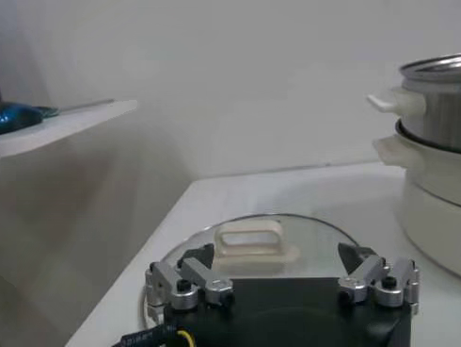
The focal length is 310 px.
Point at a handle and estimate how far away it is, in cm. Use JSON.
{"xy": [399, 155], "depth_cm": 34.3}
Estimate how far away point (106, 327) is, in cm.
34.9
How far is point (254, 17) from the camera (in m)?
0.623
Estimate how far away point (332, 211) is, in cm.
51.9
